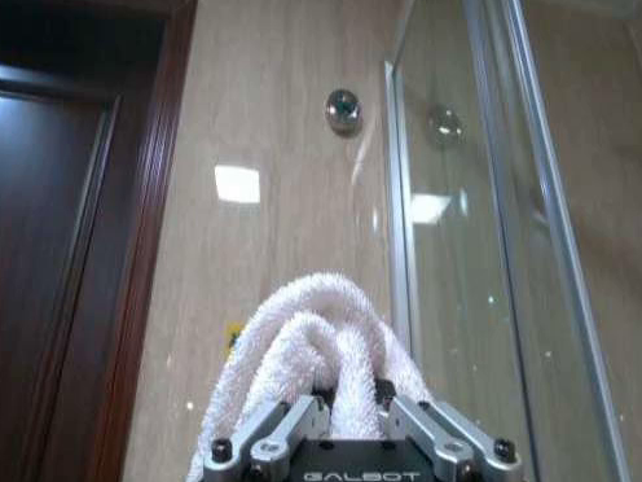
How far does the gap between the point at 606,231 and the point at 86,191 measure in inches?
51.55

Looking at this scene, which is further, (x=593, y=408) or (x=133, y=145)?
(x=133, y=145)

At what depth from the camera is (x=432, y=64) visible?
916 millimetres

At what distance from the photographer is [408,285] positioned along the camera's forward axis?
916mm

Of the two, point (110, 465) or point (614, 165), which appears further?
point (614, 165)

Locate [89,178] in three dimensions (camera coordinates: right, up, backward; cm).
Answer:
(-58.3, 11.8, -106.2)

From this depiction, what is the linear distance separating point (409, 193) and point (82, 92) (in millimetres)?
901

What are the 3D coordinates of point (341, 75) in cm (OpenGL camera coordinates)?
(5.4, 34.0, -116.2)

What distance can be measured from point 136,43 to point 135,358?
2.340ft

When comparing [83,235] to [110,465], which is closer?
[110,465]

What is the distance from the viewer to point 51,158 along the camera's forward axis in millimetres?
1066

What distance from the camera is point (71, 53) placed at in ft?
3.90

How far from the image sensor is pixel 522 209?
55.0 cm

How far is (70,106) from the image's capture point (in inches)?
44.55

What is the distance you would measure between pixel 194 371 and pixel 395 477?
76.8 cm

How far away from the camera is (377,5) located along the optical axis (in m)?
1.28

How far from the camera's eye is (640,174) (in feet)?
3.72
